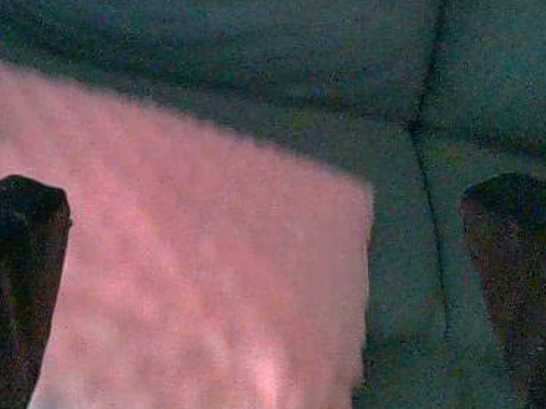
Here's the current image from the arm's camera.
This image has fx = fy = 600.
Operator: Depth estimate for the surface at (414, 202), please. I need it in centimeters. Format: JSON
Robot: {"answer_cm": 47.5}
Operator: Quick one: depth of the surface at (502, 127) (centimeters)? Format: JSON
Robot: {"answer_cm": 55.4}
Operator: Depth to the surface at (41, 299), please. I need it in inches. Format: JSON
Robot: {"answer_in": 3.4}
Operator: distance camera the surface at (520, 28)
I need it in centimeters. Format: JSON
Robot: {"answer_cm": 53.1}
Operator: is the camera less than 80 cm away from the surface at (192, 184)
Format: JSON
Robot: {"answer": true}
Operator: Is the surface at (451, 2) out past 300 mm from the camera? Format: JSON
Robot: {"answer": true}
